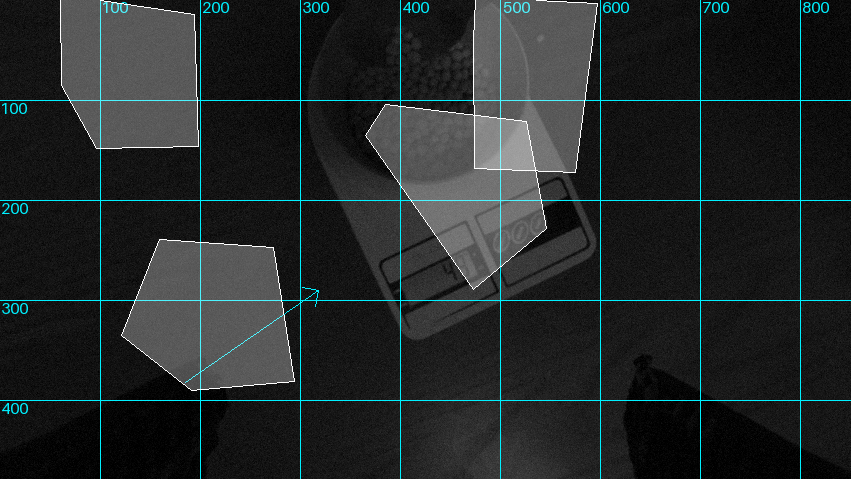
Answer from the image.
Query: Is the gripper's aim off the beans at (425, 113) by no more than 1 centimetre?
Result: nope
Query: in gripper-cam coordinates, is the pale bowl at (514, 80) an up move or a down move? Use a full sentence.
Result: In the gripper's camera frame, the direction toward the pale bowl at (514, 80) is up.
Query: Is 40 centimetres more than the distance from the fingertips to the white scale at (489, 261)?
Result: yep
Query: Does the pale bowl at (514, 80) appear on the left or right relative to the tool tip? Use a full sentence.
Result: Aligning the TCP with the pale bowl at (514, 80) requires a shift to the right.
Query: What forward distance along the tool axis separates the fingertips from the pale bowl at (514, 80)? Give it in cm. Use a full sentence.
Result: The approach-axis offset between the TCP and the pale bowl at (514, 80) is 19.9 centimetres.
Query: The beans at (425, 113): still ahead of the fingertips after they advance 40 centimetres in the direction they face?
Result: nope
